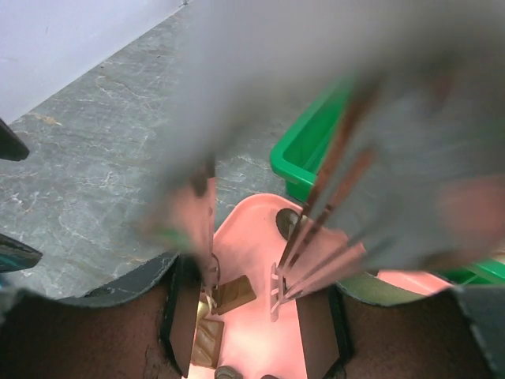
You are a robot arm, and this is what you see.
Looking at the chocolate at column 233, row 294, how wide is it? Answer: 2 cm
Estimate depth: the chocolate at column 233, row 294. Answer: 26 cm
How far is the chocolate at column 233, row 294 to the pink plastic tray at column 260, row 347? Answer: 5 cm
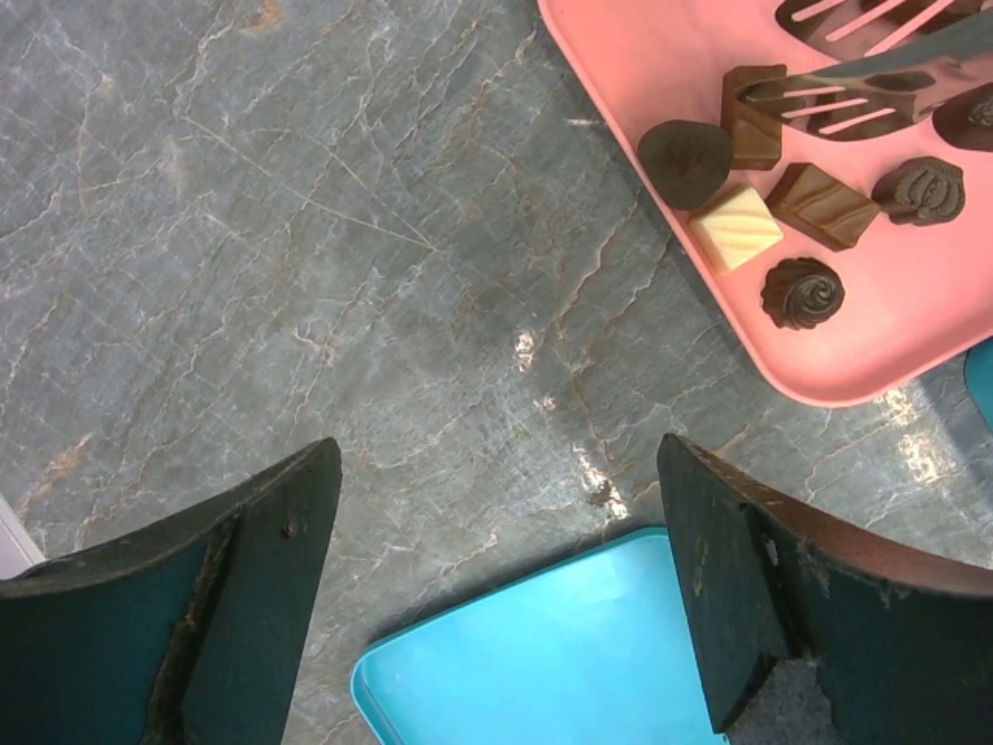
Estimate depth: the chocolate at column 809, row 200. Answer: 22 cm
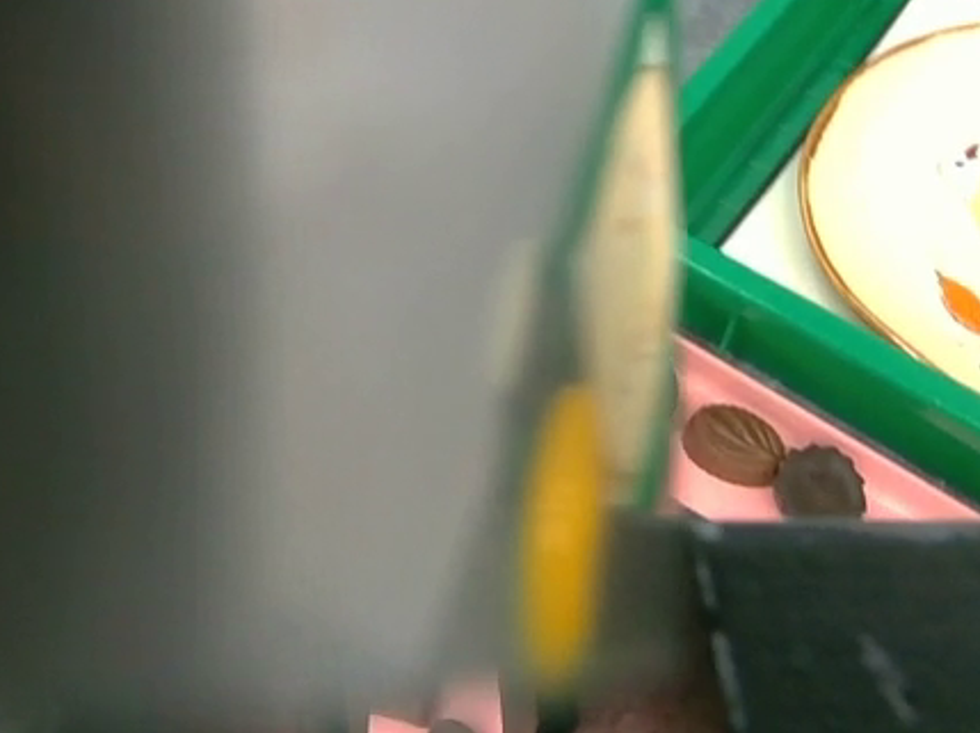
Estimate depth: the chocolate at column 732, row 444. Answer: 30 cm
